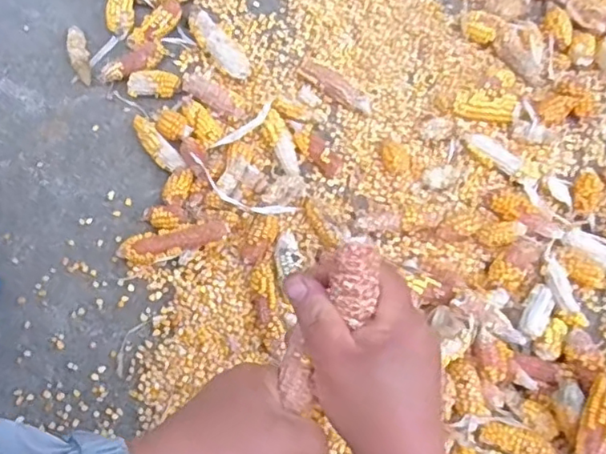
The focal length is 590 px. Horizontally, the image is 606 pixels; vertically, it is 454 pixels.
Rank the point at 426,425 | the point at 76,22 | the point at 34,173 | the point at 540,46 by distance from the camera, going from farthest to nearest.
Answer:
the point at 540,46 > the point at 76,22 > the point at 34,173 > the point at 426,425

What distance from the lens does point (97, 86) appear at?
851 millimetres

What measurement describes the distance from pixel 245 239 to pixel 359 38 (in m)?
0.40

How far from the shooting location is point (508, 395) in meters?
0.76

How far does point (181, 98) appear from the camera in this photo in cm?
85.5

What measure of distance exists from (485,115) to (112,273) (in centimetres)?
57.6

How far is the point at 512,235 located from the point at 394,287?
0.56 metres

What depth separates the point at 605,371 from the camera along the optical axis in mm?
743

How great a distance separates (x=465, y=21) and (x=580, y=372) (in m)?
0.55

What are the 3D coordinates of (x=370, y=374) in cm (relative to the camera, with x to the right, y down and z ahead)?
(3.2, 7.7, 31.3)

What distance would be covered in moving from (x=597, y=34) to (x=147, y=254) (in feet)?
2.51

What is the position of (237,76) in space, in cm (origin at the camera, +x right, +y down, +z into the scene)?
(-10.2, -21.7, 87.0)

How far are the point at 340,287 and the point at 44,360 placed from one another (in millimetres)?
507

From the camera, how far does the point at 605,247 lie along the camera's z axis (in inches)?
34.53

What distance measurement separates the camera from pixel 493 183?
2.973ft

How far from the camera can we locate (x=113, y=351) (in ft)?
2.29

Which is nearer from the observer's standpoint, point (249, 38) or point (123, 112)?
point (123, 112)

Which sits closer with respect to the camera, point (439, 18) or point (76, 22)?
point (76, 22)

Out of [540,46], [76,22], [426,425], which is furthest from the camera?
[540,46]

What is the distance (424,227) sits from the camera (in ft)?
2.75

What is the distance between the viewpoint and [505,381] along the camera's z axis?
29.39 inches

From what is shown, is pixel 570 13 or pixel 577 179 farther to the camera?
pixel 570 13

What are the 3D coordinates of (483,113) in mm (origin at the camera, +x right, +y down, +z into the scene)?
(244, -158, 928)
